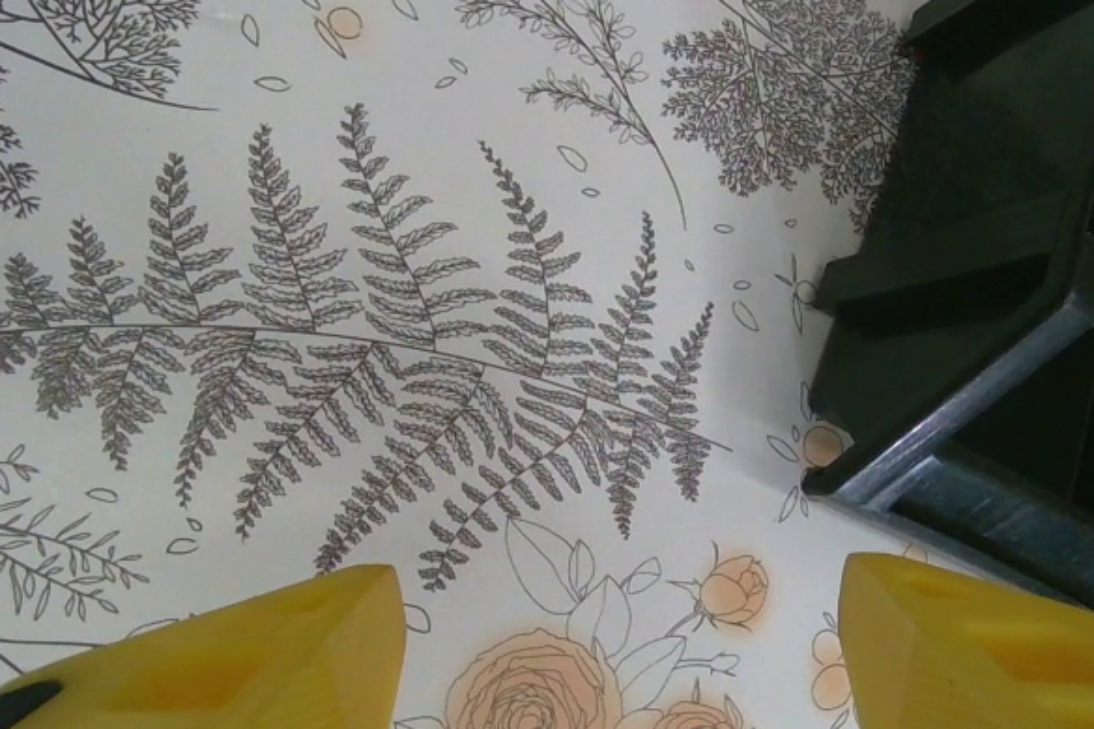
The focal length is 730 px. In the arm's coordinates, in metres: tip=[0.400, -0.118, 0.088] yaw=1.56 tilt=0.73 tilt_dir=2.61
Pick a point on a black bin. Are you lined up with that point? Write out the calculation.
Black bin: pixel (1010, 253)
Where the gripper would land if it went straight down: (485, 537)
Gap right in the picture ≈ 0.083 m
Gap up in the picture ≈ 0.054 m
Picture right, in the arm's axes = (cos(yaw), sin(yaw)) = (cos(1.56), sin(1.56)) = (0.011, 1.000)
Picture up, in the arm's axes = (-sin(yaw), cos(yaw)) = (-1.000, 0.011)
Move = gap right × picture right + gap up × picture up = 0.083 × (0.011, 1.000) + 0.054 × (-1.000, 0.011) = (-0.053, 0.084) m
Target = tip + move = (0.400, -0.118) + (-0.053, 0.084) = (0.347, -0.034) m
Length of the move = √((-0.053)² + 0.084²) = 0.099 m
Lined up (within 0.02 m)? 0.099 ≥ 0.02, so no
